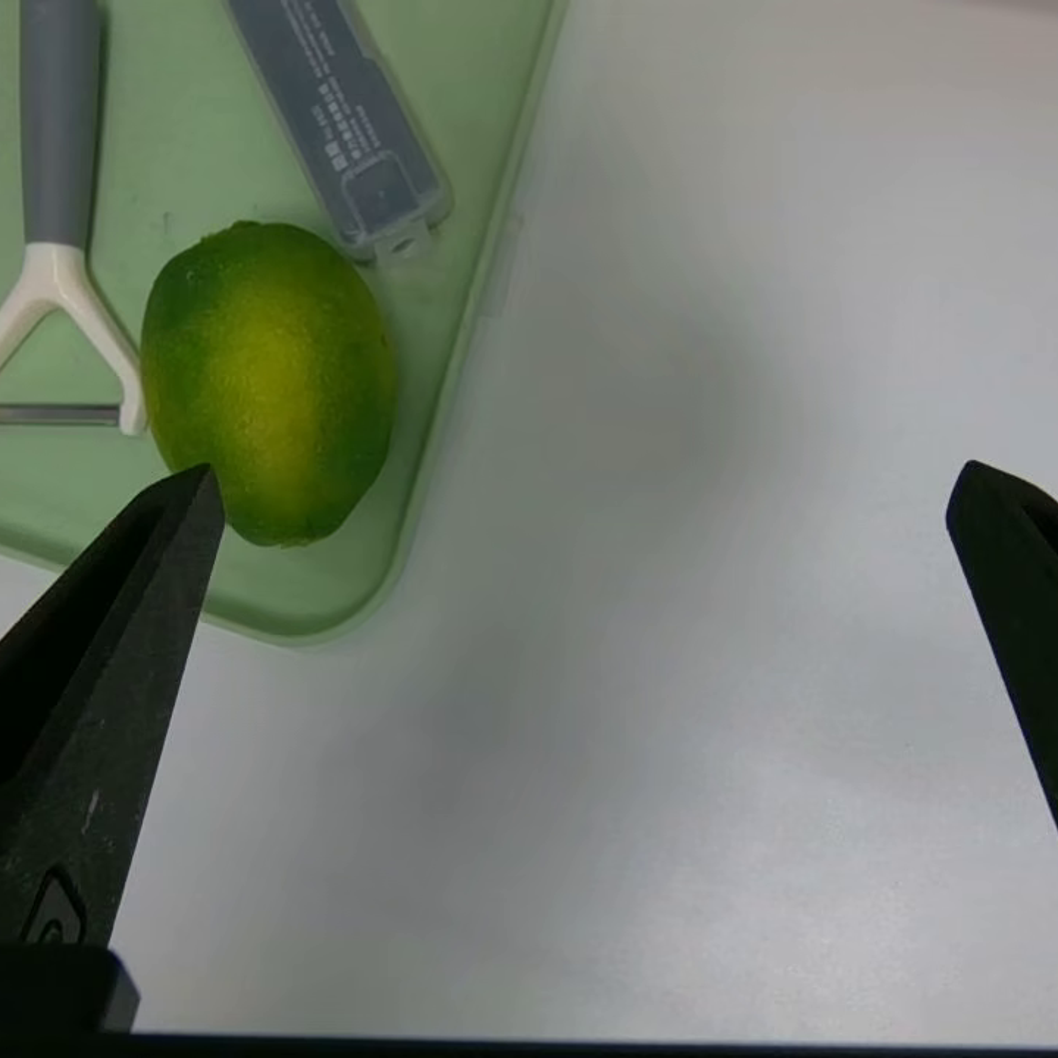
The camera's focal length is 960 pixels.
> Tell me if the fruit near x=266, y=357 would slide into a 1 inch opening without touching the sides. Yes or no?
No.
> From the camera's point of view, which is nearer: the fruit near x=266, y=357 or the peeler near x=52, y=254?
The fruit.
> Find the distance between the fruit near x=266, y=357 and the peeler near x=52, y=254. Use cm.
About 11.3 centimeters.
